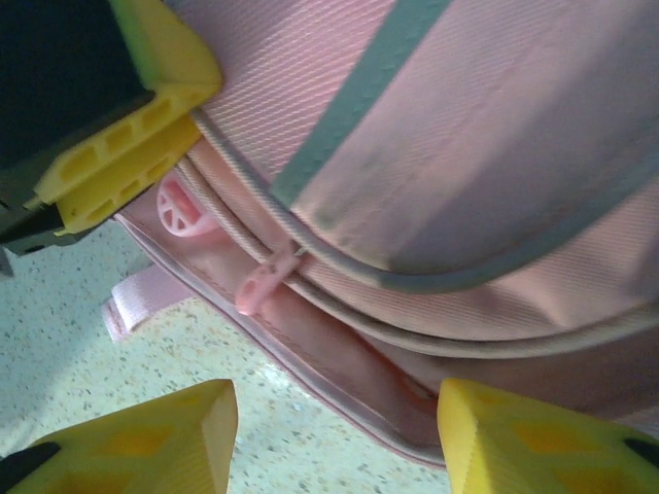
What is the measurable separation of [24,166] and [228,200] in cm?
6.2

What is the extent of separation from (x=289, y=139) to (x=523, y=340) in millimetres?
78

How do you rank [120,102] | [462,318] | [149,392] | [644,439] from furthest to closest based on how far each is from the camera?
[149,392] > [462,318] > [120,102] > [644,439]

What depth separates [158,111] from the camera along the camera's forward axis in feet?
0.32

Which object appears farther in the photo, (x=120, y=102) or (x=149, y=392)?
(x=149, y=392)

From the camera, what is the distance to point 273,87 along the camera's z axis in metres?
0.10

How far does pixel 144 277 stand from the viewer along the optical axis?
0.23 m

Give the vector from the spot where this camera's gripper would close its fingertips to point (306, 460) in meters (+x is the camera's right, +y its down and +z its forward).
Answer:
(-0.014, 0.068, 0.104)

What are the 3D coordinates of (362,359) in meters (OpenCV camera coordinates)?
(0.010, 0.034, 0.127)

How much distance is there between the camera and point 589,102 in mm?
80

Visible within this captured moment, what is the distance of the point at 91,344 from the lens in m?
0.25

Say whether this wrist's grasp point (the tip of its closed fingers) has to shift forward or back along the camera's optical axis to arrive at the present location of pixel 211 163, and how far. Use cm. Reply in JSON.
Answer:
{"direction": "forward", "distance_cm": 3.9}

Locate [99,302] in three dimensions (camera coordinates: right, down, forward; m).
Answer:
(-0.144, 0.032, 0.249)

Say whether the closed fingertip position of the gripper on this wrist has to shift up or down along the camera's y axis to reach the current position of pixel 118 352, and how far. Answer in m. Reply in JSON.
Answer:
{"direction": "down", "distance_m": 0.027}

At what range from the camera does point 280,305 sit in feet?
0.43

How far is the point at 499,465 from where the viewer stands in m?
0.06

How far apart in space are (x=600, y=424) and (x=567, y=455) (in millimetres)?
12

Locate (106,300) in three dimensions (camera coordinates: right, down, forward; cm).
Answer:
(-13.8, 3.0, 24.6)

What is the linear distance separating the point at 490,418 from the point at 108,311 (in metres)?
0.24

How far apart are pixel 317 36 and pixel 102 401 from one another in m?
0.25

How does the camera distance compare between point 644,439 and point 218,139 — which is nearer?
point 644,439

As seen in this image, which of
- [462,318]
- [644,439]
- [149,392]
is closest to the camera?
[644,439]

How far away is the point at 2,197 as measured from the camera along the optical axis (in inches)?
3.12

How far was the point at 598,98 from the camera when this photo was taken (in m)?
0.08

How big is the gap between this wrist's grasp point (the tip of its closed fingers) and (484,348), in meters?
0.04

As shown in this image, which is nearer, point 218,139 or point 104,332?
point 218,139

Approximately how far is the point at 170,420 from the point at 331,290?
6.0 centimetres
